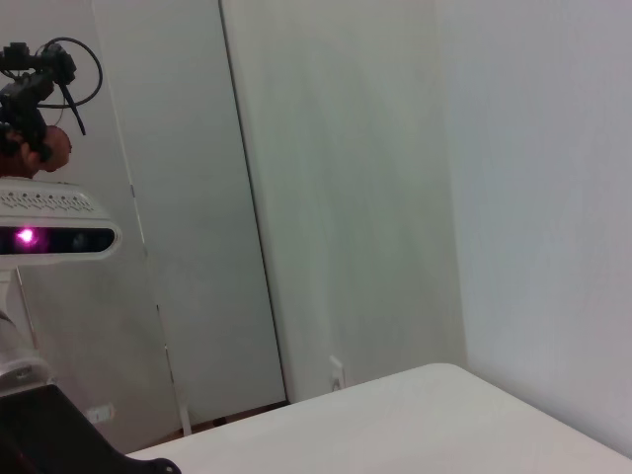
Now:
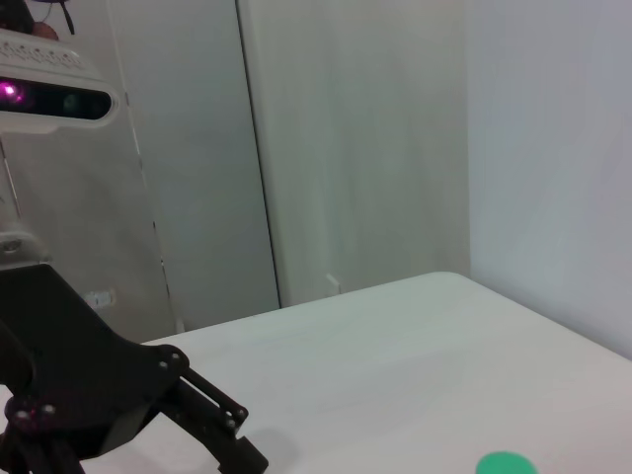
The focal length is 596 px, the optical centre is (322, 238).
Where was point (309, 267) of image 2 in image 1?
[312, 348]
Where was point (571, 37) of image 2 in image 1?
[538, 149]
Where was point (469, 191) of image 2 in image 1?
[458, 284]
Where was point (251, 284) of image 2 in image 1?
[255, 366]
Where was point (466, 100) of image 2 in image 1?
[449, 200]
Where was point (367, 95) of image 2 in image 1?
[361, 184]
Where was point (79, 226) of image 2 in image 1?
[84, 314]
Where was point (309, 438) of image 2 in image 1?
out of view
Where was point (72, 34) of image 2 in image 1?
[83, 134]
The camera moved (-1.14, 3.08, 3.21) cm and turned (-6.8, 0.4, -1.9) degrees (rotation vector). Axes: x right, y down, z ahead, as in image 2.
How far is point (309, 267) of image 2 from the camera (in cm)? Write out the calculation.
Same point in image 1: (312, 348)
Lens distortion: small
With the camera's turn undone = (312, 348) rotated by (6.8, -0.4, 1.9) degrees = (306, 276)
Parallax in y = 276 − 267 = 9 px, too small to triangulate
Depth by eye ≈ 188.5 cm
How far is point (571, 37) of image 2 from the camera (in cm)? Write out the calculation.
Same point in image 1: (538, 149)
Lens distortion: small
With the camera's turn undone = (538, 149) rotated by (6.8, -0.4, 1.9) degrees = (543, 83)
Parallax in y = 83 − 37 = 46 px
Pixels from centre = 83 − 238 = -155 px
Depth = (focal length × move down − pixels from centre × move ahead) / parallax = (596 × 3.08 − (-155) × 3.21) / 46 = (1835.68 − (-497.55)) / 46 = 2333.23 / 46 = 50.7 cm
